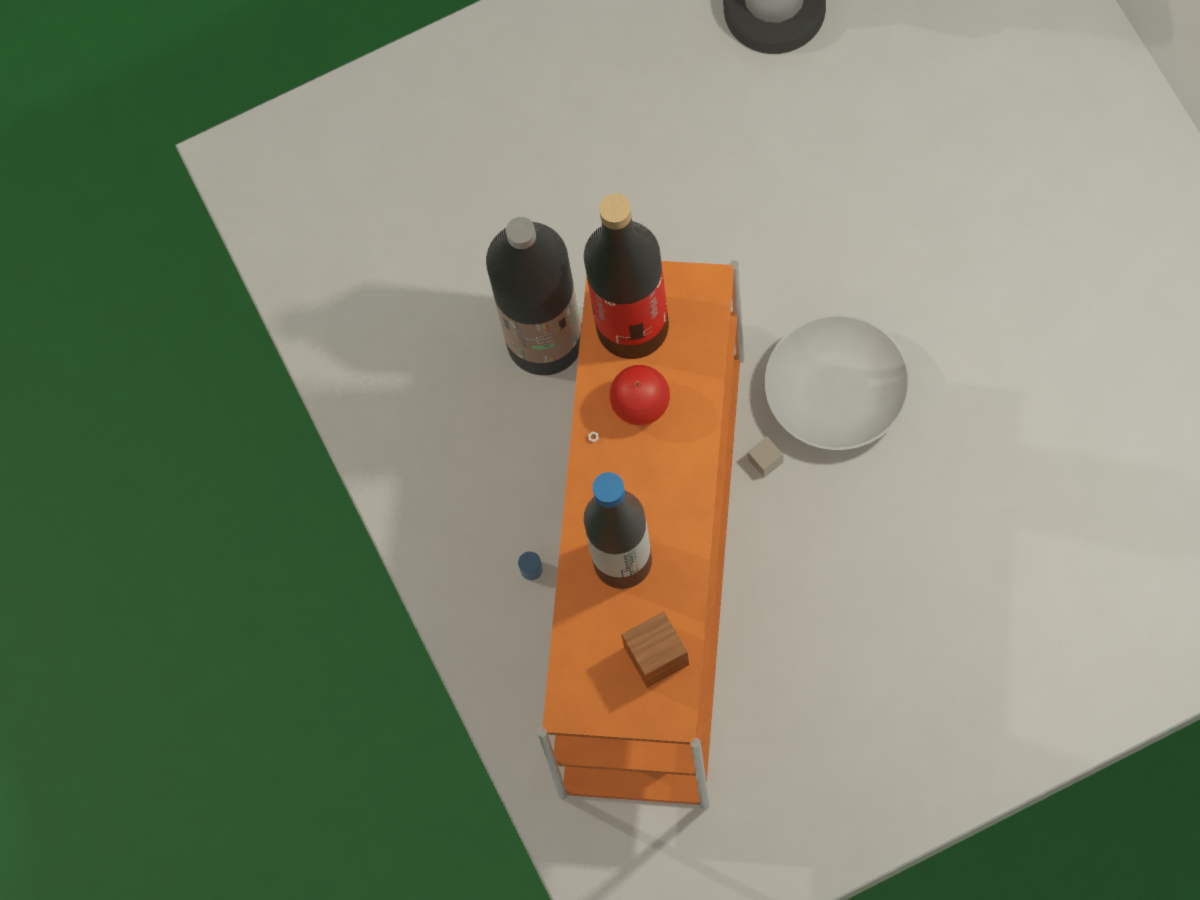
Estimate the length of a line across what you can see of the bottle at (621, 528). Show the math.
Actual span ≈ 5.8 cm
Edges: (587, 535), (646, 524)
Apparent span = √((646 - 587)² + (535 - 524)²) = 60 px
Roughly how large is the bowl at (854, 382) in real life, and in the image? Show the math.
Actual span ≈ 16.0 cm
Edges: (765, 382), (909, 382)
Apparent span = 909 - 765 = 144 px
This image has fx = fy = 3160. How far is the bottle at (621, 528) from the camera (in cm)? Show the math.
Distance from the camera = focal length · actual span / apparent span = 3160 · 5.8 / 60 = 305.5 cm
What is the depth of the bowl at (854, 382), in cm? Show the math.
Distance from the camera = focal length · actual span / apparent span = 3160 · 16.0 / 144 = 351.1 cm
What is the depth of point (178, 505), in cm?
426.5
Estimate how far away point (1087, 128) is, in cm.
362.2
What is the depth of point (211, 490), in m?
4.269
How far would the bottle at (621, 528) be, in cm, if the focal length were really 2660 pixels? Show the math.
Distance from the camera = focal length · actual span / apparent span = 2660 · 5.8 / 60 = 257.1 cm
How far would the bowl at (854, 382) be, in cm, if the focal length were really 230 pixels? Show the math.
Distance from the camera = focal length · actual span / apparent span = 230 · 16.0 / 144 = 25.6 cm
